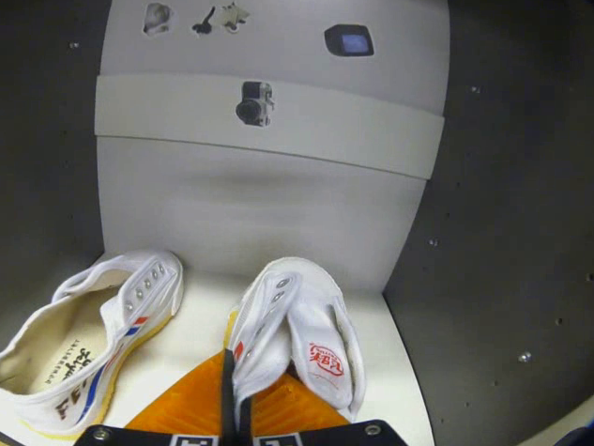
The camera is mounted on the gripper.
The camera sees the spot at (359,61) at a depth of 245 mm.
Between the spot at (149,52) and the spot at (129,242), the nearer to the camera turns out to be the spot at (149,52).
The spot at (216,86) is at a depth of 246 mm.
Relative to the camera, the cabinet floor at (178,353) sits at a depth of 212 mm.
In camera coordinates, the spot at (102,219) has a depth of 299 mm.
The range from the camera to the spot at (151,291) is 213 mm.
The spot at (439,116) lies at roughly 263 mm from the camera.
